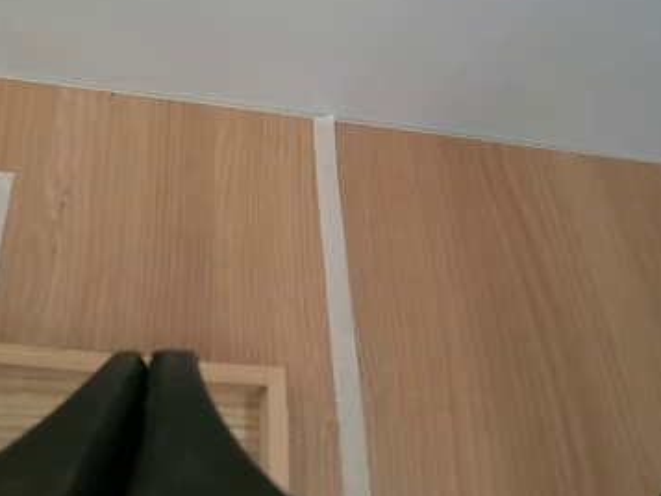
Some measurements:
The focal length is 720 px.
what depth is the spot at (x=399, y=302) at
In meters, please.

Approx. 0.359 m.

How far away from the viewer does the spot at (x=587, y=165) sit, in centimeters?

Approx. 44.4 cm.

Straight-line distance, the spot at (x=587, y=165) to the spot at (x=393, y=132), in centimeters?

Approx. 12.2 cm.

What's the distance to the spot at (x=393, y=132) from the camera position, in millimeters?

Approx. 411 mm.

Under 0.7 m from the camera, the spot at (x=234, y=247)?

Yep.

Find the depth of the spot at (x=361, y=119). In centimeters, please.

Approx. 40.6 cm.

